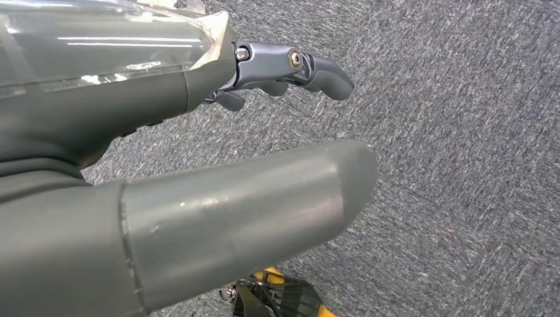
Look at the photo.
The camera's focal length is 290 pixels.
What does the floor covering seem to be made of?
It seems to be made of woven or tufted carpet fibres.
I want to know how far the dark grey carpet floor at pixel 461,132 is from the camera. Answer in m. Round it.
Depth: 0.41 metres.
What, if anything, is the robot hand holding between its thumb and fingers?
It doesn't appear to be holding anything between its thumb and fingers.
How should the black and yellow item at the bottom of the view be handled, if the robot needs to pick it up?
Approach slowly and grip it gently but firmly.
Please report the distance between the lens and the spot at 551,167. Answer in m. Round it.
About 0.39 metres.
